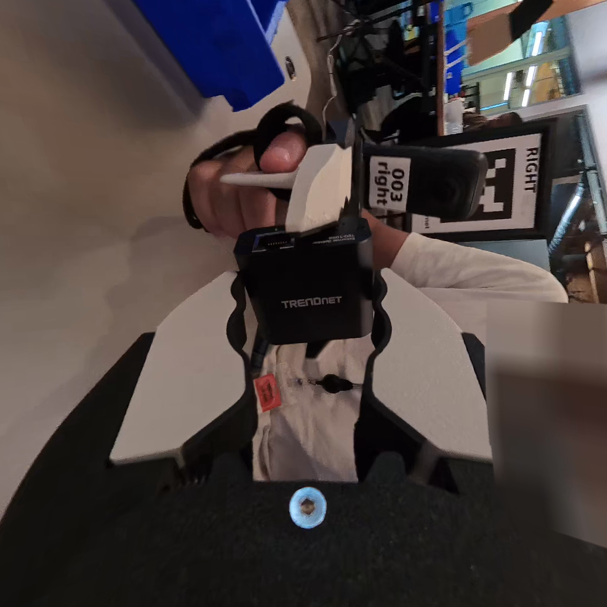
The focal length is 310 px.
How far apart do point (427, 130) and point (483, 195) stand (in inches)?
85.02

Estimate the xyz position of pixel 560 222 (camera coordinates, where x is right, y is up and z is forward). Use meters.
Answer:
(3.585, 1.126, 4.101)

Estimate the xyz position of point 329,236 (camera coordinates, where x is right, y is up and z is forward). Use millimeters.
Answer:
(10, 25, 112)

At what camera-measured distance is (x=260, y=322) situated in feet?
0.443

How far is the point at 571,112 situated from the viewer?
12.176 feet

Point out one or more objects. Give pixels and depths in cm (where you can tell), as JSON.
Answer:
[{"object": "orange tag", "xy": [265, 392], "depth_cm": 47.7}, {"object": "open port", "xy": [273, 242], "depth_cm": 11.6}, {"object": "blue bin", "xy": [200, 9], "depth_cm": 24.3}, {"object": "dark cord", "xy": [258, 355]}, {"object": "black switch", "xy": [309, 309], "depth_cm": 12.8}]

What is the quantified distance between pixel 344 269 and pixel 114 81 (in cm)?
26.4

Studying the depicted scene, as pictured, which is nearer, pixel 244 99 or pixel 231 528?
pixel 231 528

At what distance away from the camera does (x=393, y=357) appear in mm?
82

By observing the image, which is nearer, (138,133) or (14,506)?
(14,506)

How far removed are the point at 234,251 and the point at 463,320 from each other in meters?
0.414

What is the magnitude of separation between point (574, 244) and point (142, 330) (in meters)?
5.313

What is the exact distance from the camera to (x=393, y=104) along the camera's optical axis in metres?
3.827

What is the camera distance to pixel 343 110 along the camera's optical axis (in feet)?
9.127

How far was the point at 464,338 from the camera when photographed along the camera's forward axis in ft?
0.286

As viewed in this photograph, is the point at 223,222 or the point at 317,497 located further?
the point at 223,222

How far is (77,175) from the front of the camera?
22.0 centimetres

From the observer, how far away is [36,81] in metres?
0.198
